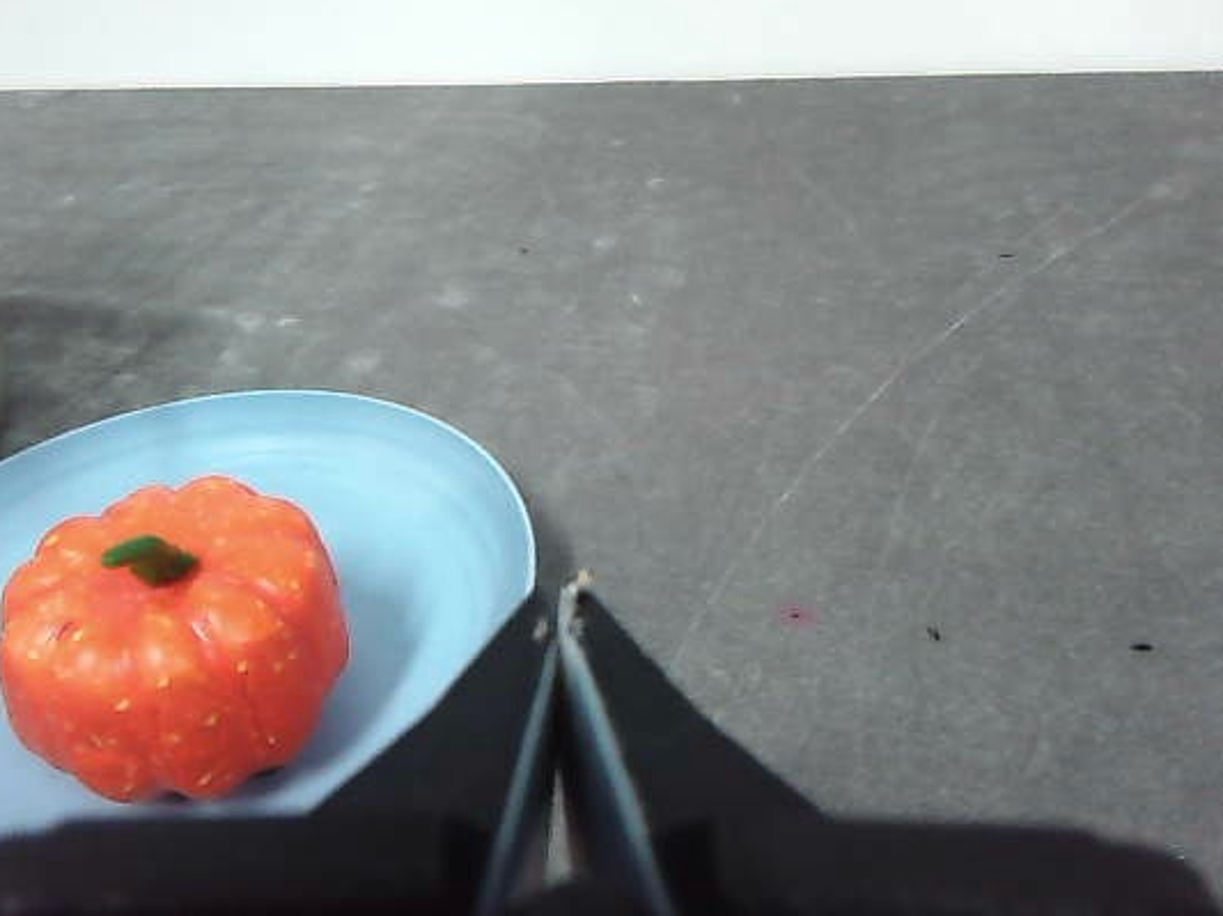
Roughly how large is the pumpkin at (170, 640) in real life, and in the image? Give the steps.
Actual size ≈ 7.7 cm
Edge pixels: (112, 503), (232, 788)
Size in pixels = √((232 - 112)² + (788 - 503)²) = 309 px
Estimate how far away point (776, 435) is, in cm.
36.6
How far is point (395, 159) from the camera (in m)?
0.633
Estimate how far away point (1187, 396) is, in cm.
36.5
